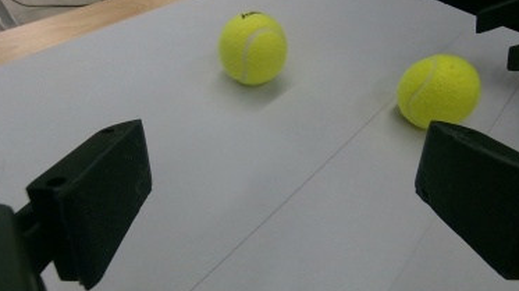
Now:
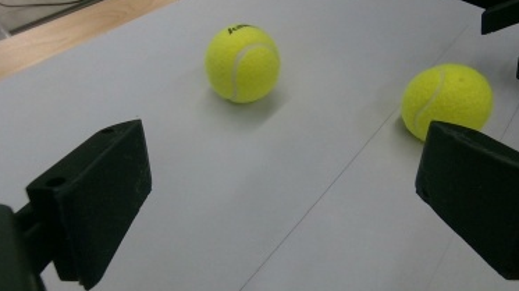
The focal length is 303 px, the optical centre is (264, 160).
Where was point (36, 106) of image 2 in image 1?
[61, 78]
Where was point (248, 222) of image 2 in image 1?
[252, 185]
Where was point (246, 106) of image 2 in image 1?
[254, 88]
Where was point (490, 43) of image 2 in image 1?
[484, 48]
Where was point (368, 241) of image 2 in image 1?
[361, 208]
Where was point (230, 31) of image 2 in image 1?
[243, 16]
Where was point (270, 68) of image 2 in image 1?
[278, 52]
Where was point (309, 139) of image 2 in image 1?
[311, 120]
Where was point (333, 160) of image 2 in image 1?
[332, 138]
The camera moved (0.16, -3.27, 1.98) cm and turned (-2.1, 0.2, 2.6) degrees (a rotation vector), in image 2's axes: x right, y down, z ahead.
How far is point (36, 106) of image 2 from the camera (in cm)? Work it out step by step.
Match in image 1: (61, 78)
Lens distortion: small
With the camera's turn undone = (61, 78) rotated by (2.1, -0.2, -2.6) degrees = (54, 75)
Disparity in y = 75 - 106 = -31 px
Pixels from centre = 75 - 160 = -85 px
Depth = (focal length · move down - pixels from centre · move ahead) / disparity = (303 · (-3.27) - (-85) · 1.98) / (-31) = (-990.81 - (-168.3)) / (-31) = -822.51 / (-31) = 26.5 cm
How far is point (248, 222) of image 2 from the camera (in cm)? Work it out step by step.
Match in image 1: (252, 185)
Lens distortion: small
With the camera's turn undone = (252, 185) rotated by (2.1, -0.2, -2.6) degrees = (252, 174)
Disparity in y = 174 - 222 = -48 px
Pixels from centre = 174 - 160 = 14 px
Depth = (focal length · move down - pixels from centre · move ahead) / disparity = (303 · (-3.27) - 14 · 1.98) / (-48) = (-990.81 - 27.72) / (-48) = -1018.53 / (-48) = 21.2 cm
